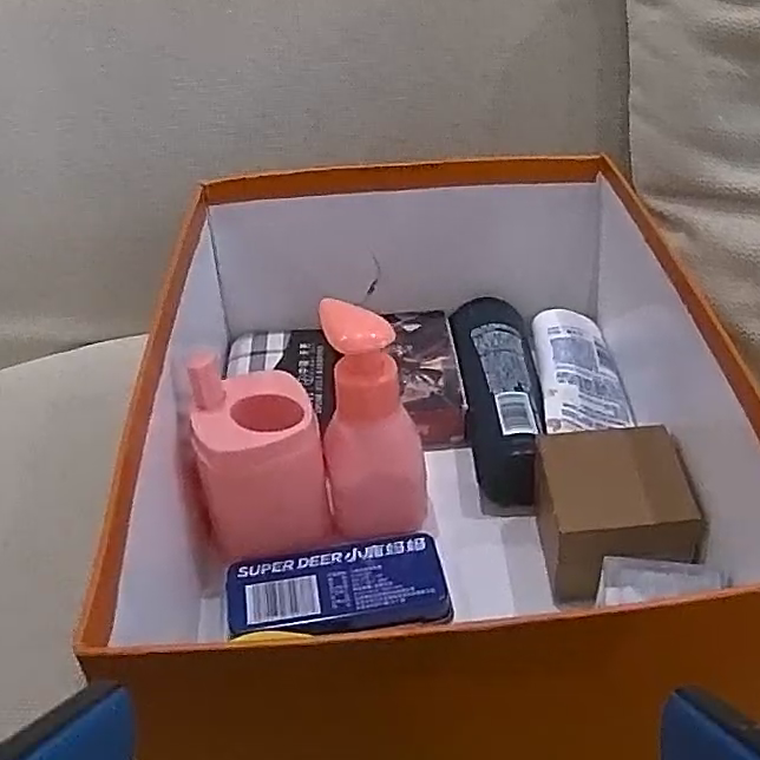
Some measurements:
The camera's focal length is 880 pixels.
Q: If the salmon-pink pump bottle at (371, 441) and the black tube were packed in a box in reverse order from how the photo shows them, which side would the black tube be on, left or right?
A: left
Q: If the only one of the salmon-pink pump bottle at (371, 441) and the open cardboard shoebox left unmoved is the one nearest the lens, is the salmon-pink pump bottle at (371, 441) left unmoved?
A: no
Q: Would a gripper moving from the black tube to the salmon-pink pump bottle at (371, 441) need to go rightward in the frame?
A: no
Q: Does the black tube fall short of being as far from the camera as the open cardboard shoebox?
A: no
